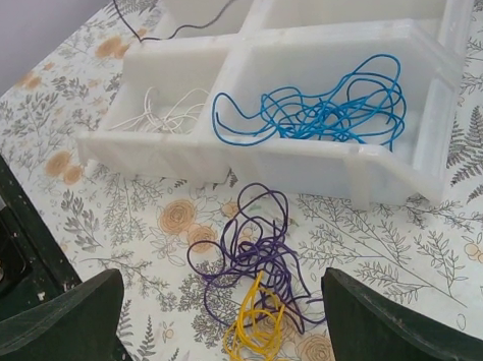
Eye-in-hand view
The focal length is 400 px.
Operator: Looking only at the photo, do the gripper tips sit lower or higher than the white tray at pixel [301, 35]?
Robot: lower
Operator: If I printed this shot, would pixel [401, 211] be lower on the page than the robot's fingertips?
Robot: no
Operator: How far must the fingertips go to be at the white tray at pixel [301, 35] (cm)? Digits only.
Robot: 27.1
